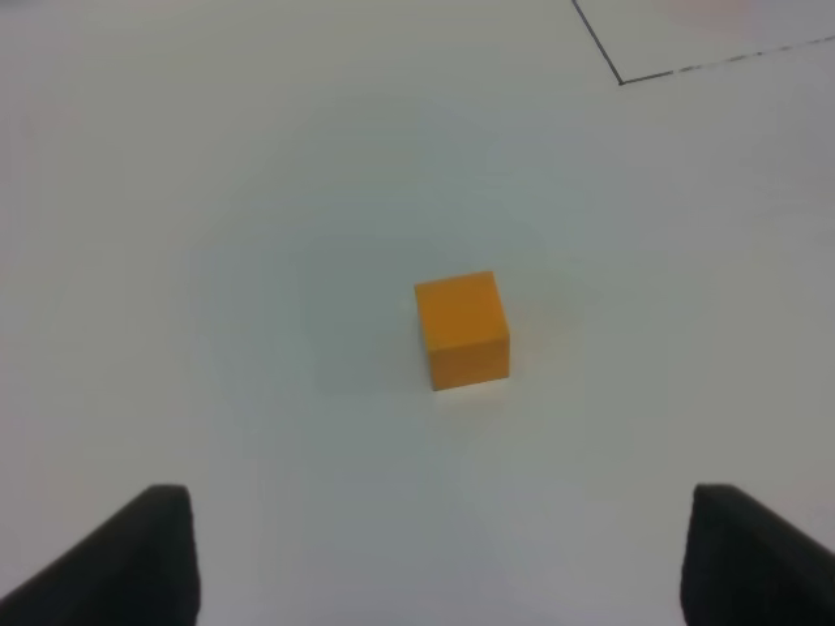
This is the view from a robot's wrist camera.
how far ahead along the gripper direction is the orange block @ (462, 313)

0.229 meters

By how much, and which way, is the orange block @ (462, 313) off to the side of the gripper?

right by 0.015 meters

